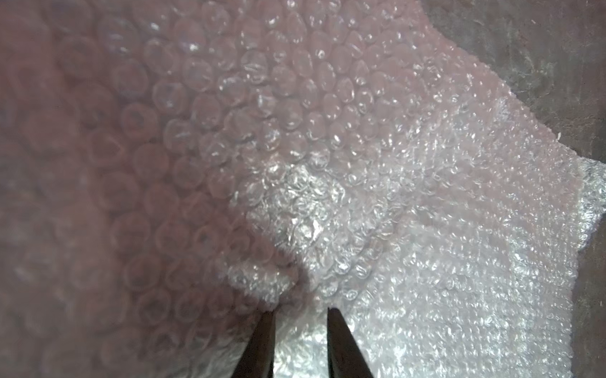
point (459,201) camera distance (m) = 0.151
Euclidean point (76,77)–point (530,68) (m) = 0.275
extra camera distance point (302,20) compared to point (76,77) (m) = 0.031
point (287,173) observed depth (m) = 0.097
more distant of point (182,94) / point (530,68) = point (530,68)
